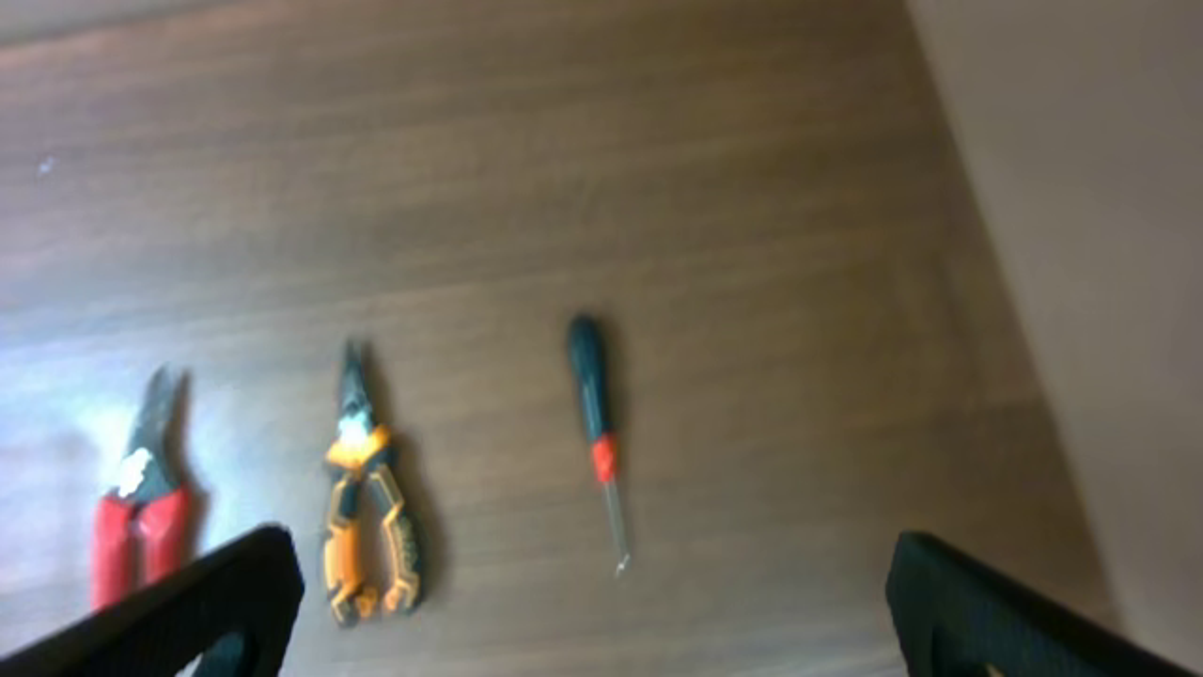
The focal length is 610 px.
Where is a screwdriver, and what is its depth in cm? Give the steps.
Pixel: (587, 350)
Opposite edges: (580, 315), (623, 572)
Apparent size = √((623 − 580)² + (572 − 315)²) = 261 px
Actual size ≈ 15.4 cm
Distance = focal length × actual size ÷ apparent size = 610 × 15.4 ÷ 261 = 36.0 cm
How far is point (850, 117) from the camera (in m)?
0.40
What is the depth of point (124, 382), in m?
0.39
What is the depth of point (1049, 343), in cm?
35.9
